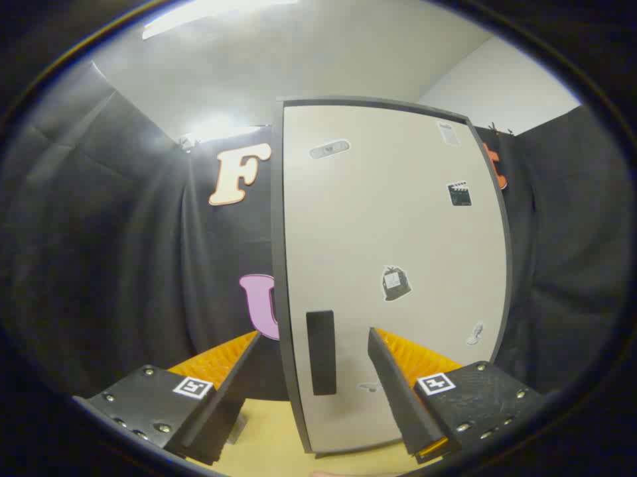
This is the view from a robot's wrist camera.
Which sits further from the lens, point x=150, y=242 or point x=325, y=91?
point x=325, y=91
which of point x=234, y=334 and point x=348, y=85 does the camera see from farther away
point x=348, y=85
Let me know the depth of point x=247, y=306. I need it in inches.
30
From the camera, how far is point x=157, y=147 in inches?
27
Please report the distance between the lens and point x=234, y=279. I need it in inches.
31
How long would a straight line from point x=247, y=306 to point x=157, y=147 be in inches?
35
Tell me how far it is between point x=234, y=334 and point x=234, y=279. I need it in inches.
10
